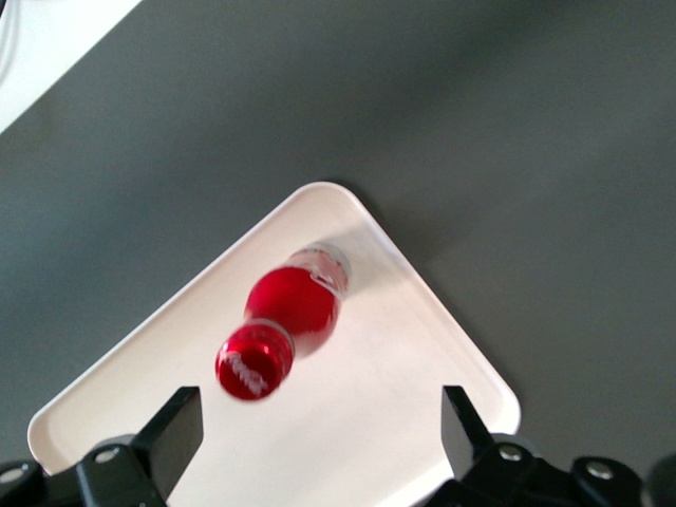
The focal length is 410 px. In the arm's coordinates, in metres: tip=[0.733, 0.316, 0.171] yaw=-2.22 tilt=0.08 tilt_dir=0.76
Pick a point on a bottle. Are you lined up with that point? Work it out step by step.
Bottle: pixel (292, 306)
Spot straight below the gripper: (348, 294)
Gap right in the picture ≈ -0.021 m
Gap up in the picture ≈ 0.019 m, after correcting for the viewing angle (in raw pixels, the point is below the landing spot)
Picture right, in the arm's axes = (cos(yaw), sin(yaw)) = (cos(-2.22), sin(-2.22)) = (-0.605, -0.797)
Picture up, in the arm's axes = (-sin(yaw), cos(yaw)) = (0.797, -0.605)
Move = gap right × picture right + gap up × picture up = -0.021 × (-0.605, -0.797) + 0.019 × (0.797, -0.605) = (0.028, 0.005) m
Target = tip + move = (0.733, 0.316) + (0.028, 0.005) = (0.761, 0.321) m
Distance to move = √(0.028² + 0.005²) = 0.028 m
Lined up (within 0.02 m)? 0.028 ≥ 0.02, so no
